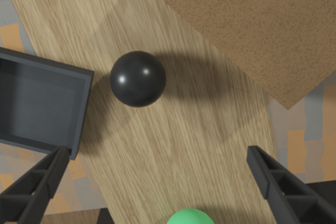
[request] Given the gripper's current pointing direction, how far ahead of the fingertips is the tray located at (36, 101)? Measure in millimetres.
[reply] 171 millimetres
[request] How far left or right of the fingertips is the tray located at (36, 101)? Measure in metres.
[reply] 0.14 metres left
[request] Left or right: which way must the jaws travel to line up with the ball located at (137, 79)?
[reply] Left
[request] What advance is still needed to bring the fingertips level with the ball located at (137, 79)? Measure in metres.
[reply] 0.11 metres
